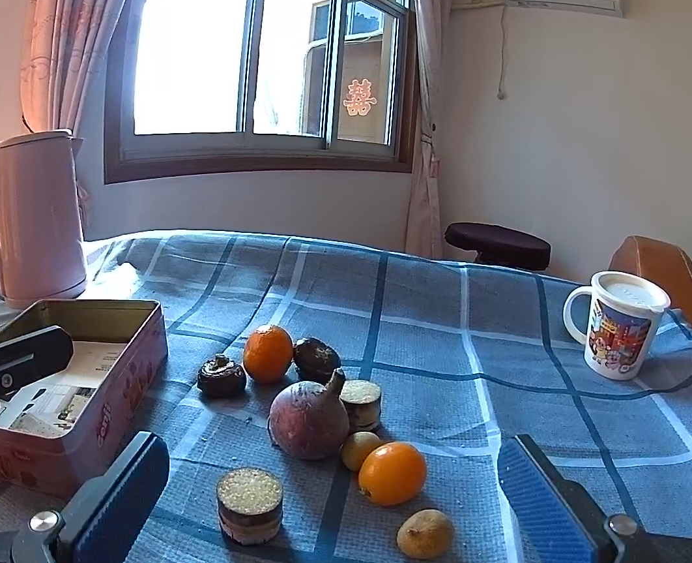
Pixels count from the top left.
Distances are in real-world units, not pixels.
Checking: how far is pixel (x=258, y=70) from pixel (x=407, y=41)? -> Approximately 3.8 feet.
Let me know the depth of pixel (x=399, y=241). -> Approximately 8.4 feet.
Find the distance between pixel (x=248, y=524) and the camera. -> Approximately 0.5 feet.
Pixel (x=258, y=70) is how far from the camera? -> Approximately 4.9 feet.
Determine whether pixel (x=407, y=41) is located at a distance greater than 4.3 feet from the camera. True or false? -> True.
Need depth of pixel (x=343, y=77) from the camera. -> Approximately 6.4 feet.
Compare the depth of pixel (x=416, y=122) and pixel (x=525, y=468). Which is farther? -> Pixel (x=416, y=122).
